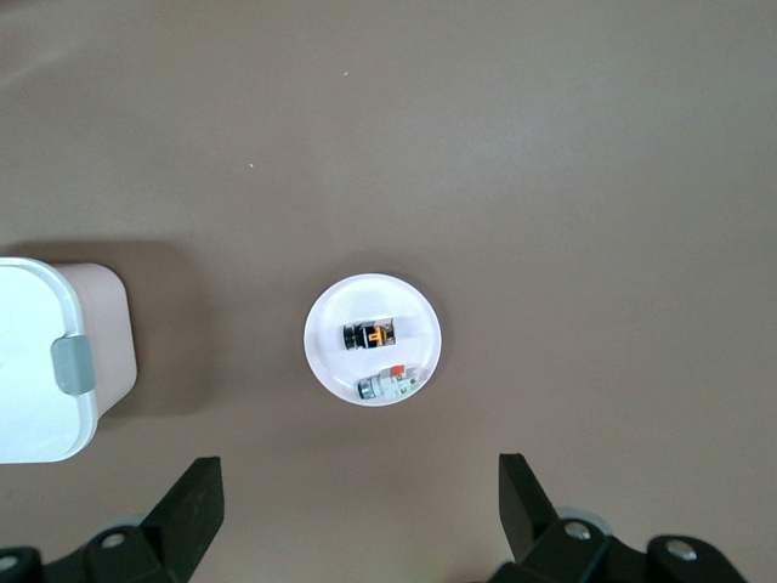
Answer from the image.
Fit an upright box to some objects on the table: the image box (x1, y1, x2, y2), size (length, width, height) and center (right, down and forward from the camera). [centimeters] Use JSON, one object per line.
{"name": "white round plate", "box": [304, 273, 442, 407], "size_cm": [17.8, 17.8, 1.6], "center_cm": [-2.1, 6.6, 63.9]}

